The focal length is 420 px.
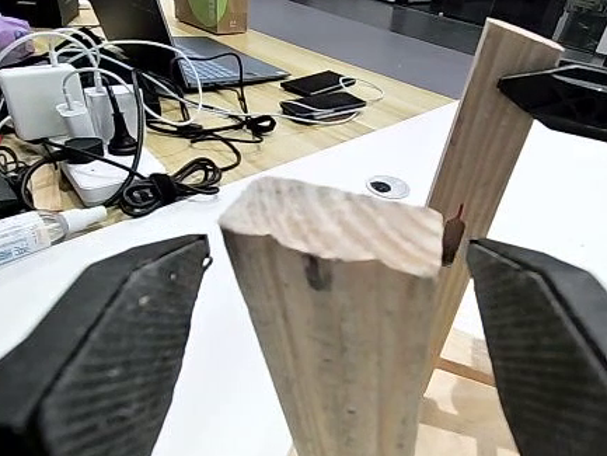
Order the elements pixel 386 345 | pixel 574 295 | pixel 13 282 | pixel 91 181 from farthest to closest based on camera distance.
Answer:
1. pixel 91 181
2. pixel 13 282
3. pixel 386 345
4. pixel 574 295

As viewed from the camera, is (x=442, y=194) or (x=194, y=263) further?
(x=442, y=194)

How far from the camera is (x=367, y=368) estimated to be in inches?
3.72

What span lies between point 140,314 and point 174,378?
0.02 metres

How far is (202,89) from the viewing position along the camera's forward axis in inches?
31.51

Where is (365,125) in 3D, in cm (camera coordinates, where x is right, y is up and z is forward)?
(10.9, 18.1, 74.4)

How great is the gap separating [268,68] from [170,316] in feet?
3.02

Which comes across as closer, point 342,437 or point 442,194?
point 342,437

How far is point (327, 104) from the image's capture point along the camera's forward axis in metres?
0.78

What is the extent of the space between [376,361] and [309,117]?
2.214 ft

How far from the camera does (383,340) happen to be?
0.09 meters

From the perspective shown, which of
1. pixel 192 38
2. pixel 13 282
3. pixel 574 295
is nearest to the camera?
pixel 574 295

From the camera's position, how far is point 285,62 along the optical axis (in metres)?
1.02

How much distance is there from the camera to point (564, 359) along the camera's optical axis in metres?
0.06

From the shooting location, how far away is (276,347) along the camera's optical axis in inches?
3.96

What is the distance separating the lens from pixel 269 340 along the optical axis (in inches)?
3.93

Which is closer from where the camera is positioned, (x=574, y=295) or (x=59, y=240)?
(x=574, y=295)

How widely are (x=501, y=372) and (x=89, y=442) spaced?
6.9 centimetres

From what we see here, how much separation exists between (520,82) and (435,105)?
740 millimetres

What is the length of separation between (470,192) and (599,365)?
0.18 metres

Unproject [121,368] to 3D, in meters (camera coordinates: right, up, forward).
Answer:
(-0.027, -0.021, 0.066)

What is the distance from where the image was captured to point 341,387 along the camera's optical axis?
102mm

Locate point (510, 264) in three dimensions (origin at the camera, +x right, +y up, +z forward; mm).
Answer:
(38, -7, 76)
